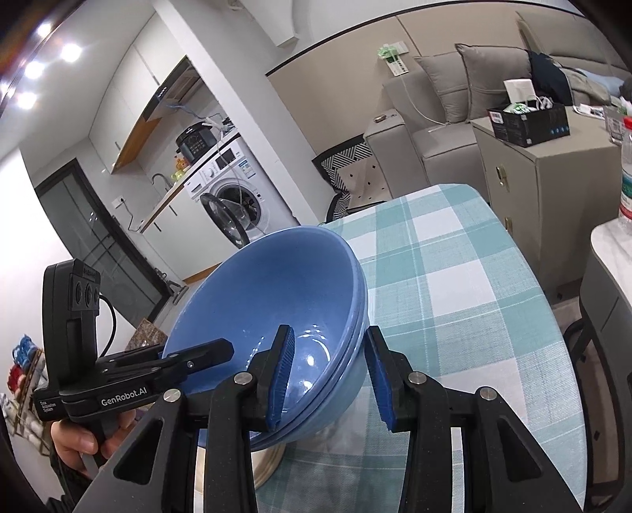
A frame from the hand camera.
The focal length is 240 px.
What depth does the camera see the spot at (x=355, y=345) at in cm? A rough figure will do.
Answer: 10 centimeters
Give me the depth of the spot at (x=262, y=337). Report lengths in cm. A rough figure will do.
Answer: 21 centimeters
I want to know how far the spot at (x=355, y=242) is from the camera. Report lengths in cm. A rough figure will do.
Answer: 45 centimeters
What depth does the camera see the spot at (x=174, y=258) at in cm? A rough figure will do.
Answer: 223 centimeters
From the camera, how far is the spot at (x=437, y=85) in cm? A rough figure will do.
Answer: 94 centimeters
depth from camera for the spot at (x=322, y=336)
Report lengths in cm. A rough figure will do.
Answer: 19 centimeters
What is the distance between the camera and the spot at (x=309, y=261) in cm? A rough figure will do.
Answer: 19 centimeters
